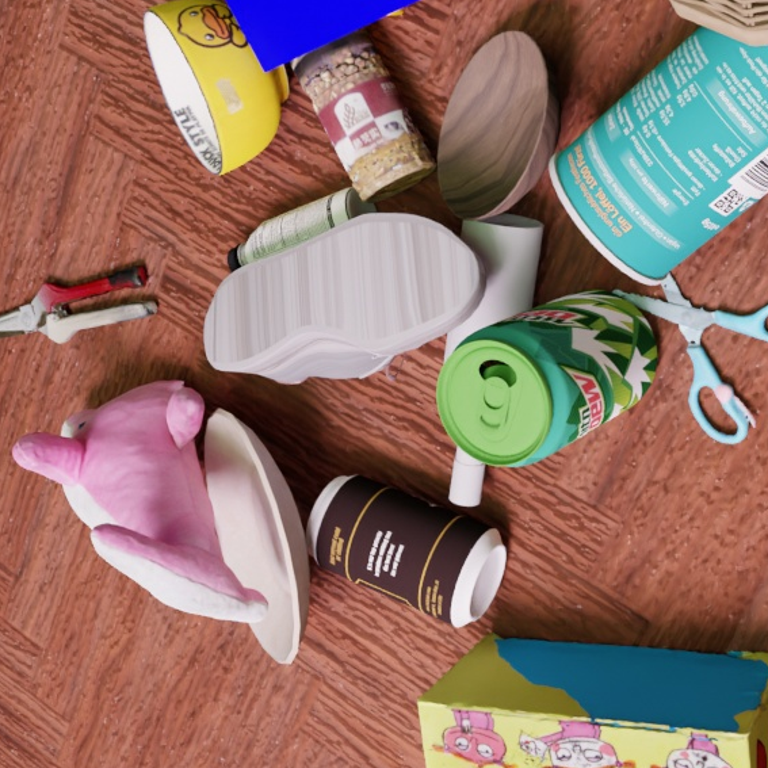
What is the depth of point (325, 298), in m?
0.79
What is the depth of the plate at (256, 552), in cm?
90.0
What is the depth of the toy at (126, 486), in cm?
89.8
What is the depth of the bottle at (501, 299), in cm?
82.3
